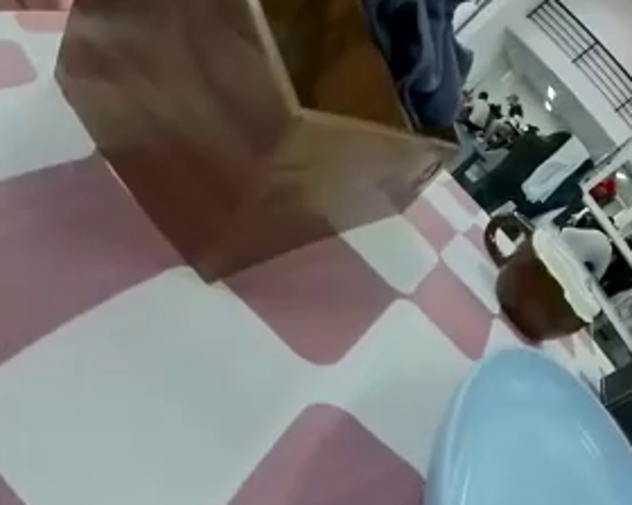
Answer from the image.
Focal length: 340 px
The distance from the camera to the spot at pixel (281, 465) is 9.6 centimeters.
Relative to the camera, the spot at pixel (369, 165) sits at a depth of 16.0 centimeters.
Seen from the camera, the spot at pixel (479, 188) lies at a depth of 189.2 centimeters.
